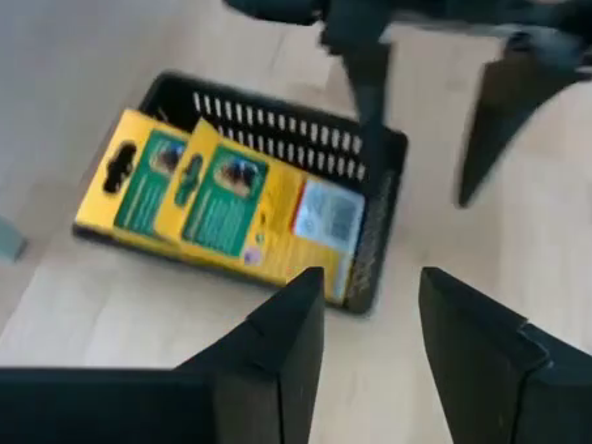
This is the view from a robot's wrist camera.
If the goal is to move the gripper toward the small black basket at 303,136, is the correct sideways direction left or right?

left

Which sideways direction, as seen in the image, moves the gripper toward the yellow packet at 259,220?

left

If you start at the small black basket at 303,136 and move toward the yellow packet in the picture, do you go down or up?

down

